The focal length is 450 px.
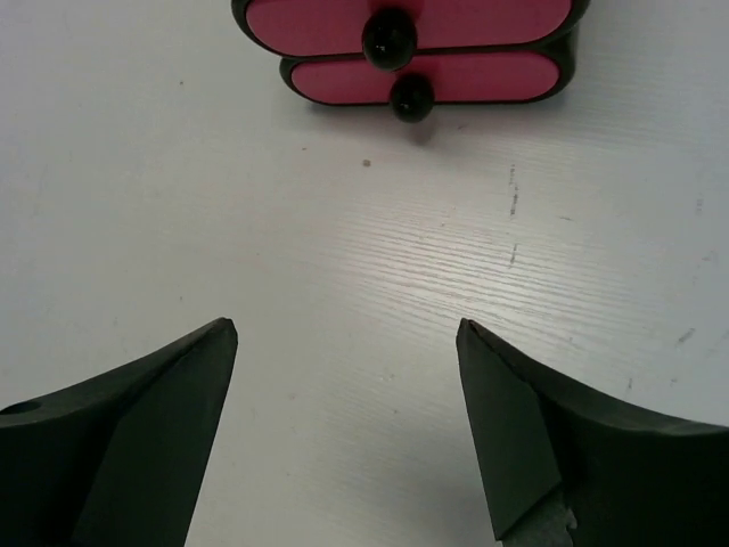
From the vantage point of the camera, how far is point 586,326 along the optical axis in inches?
10.72

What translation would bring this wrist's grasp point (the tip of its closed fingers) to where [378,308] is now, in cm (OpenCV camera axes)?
(1.6, 0.3, 16.6)

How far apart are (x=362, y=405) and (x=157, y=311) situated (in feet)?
0.641

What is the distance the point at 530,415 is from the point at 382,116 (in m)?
0.294

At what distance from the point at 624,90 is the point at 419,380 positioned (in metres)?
0.233

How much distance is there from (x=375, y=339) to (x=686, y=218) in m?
0.207

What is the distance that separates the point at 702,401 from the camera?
0.811 feet

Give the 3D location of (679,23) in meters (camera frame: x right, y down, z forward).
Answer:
(0.203, -0.166, 0.285)

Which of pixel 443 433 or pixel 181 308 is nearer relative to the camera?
pixel 443 433

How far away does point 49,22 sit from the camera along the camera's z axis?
0.486 meters

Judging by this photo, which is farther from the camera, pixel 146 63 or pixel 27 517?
pixel 146 63

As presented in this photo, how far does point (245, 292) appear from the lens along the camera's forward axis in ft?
1.151

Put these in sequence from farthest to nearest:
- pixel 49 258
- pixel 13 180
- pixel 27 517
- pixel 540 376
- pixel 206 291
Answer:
pixel 13 180
pixel 49 258
pixel 206 291
pixel 540 376
pixel 27 517

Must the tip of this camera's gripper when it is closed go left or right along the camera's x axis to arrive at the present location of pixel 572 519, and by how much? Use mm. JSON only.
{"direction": "right", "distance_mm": 40}

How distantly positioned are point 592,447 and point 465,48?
0.822ft

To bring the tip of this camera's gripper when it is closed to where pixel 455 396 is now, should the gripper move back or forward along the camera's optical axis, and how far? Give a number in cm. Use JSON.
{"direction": "forward", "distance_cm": 14.0}

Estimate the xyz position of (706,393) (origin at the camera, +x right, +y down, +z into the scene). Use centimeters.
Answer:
(19.2, 6.4, 24.7)

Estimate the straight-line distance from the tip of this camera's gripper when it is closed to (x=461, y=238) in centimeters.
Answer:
17.8

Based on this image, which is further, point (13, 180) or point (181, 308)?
point (13, 180)

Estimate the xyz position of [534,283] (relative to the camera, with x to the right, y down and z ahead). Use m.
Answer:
(0.109, 0.002, 0.286)

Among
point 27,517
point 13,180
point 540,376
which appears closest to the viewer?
point 27,517

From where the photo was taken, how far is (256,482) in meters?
0.321

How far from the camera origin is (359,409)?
307 millimetres

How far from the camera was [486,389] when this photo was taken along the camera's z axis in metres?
0.120

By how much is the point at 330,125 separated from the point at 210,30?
170 mm

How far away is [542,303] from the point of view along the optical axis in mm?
282

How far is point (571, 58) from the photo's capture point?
0.258m
